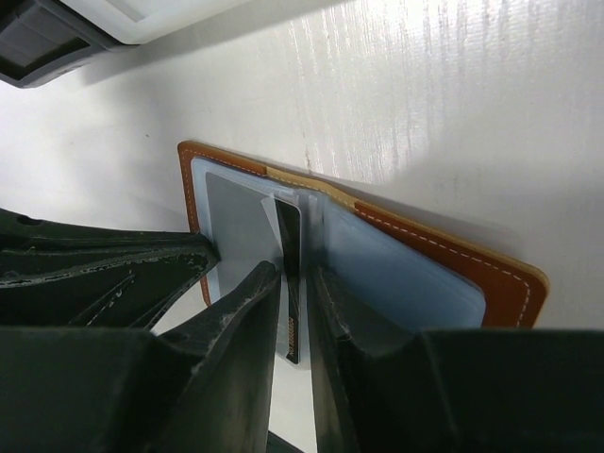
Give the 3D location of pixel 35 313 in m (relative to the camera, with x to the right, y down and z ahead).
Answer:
(-0.111, 0.038, 0.154)

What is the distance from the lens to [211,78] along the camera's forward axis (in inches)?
5.94

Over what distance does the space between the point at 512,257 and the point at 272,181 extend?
8.7cm

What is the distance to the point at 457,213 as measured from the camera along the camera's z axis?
10.9cm

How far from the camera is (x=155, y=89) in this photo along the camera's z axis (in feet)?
0.583

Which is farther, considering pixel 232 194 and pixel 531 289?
pixel 232 194

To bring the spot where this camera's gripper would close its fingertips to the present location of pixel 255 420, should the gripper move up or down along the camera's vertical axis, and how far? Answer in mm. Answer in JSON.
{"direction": "down", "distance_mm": 23}

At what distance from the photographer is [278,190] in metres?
0.143

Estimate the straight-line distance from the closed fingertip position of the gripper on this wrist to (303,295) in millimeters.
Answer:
16

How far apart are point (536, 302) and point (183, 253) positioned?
142 millimetres

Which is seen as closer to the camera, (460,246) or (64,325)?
(460,246)

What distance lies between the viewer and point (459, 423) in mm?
29

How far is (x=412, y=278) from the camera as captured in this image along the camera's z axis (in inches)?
4.56

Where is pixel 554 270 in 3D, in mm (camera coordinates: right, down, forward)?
(69, 13, 99)

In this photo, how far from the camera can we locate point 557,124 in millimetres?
86

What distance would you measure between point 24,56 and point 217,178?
10.4 cm

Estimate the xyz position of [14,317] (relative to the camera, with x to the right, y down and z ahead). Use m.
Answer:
(-0.117, 0.039, 0.151)

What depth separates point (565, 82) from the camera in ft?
0.268

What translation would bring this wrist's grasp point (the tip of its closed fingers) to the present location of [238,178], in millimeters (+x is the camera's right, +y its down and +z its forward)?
(-23, -38, 8)

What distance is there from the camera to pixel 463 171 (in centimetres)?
10.3

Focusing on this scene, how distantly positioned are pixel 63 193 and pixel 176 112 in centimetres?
21.2

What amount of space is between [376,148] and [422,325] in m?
0.059

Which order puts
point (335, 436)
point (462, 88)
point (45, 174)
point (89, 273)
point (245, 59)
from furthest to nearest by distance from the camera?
point (45, 174) → point (89, 273) → point (245, 59) → point (462, 88) → point (335, 436)

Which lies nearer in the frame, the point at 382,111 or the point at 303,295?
the point at 382,111

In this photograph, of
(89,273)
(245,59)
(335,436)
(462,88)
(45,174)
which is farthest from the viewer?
(45,174)

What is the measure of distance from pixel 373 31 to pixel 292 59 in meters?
0.031

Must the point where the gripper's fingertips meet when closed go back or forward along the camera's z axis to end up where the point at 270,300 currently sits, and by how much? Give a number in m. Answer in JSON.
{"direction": "back", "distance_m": 0.038}
